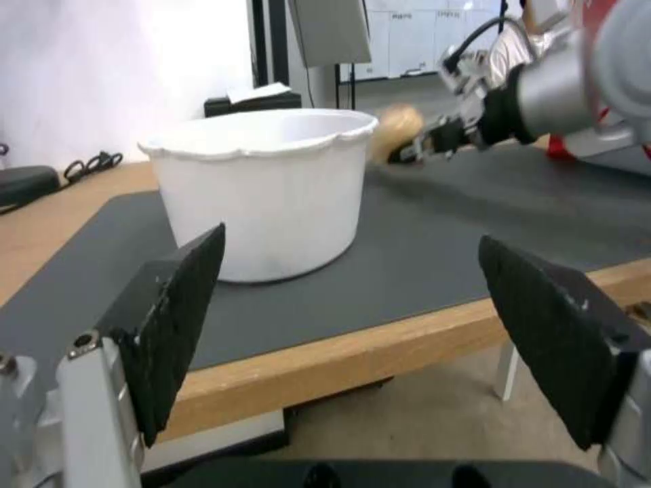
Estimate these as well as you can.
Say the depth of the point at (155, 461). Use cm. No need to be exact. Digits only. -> 103
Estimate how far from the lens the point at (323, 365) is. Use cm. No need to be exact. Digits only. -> 24
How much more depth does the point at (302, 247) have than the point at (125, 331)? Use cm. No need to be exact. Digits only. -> 23
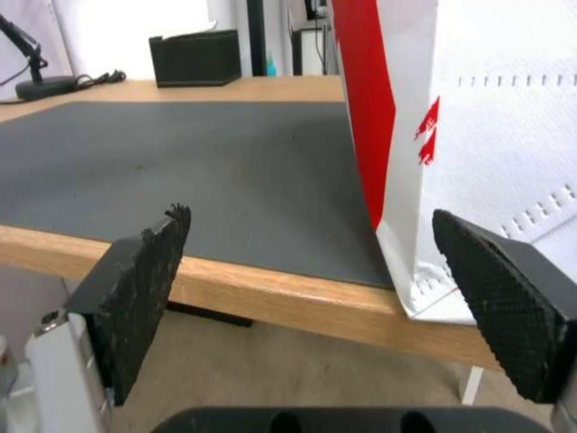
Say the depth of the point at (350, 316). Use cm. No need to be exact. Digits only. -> 21
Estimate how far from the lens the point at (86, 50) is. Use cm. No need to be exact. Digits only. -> 98
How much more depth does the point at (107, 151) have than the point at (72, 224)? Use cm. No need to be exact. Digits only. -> 15
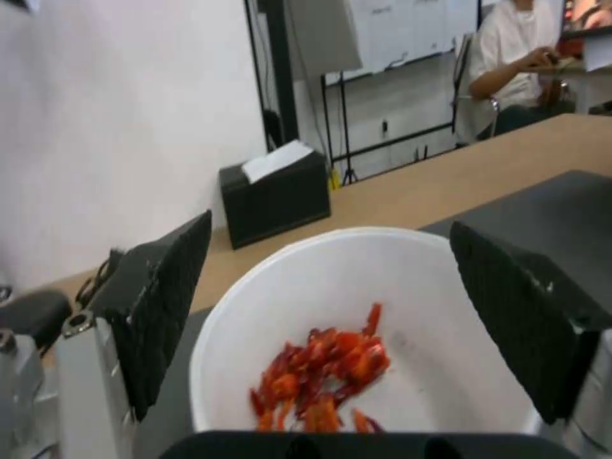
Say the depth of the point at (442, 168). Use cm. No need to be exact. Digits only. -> 74
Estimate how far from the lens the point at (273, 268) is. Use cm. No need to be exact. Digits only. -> 32
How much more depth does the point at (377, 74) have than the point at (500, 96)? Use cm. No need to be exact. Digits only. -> 120
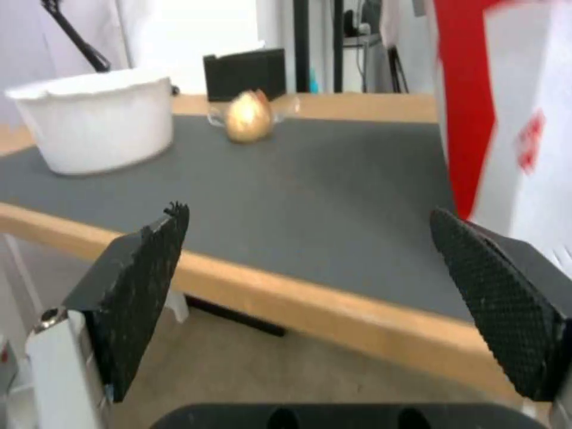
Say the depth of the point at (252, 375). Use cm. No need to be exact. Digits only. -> 114
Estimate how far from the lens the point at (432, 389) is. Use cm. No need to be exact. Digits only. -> 102
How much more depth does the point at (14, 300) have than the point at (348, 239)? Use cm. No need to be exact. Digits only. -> 67
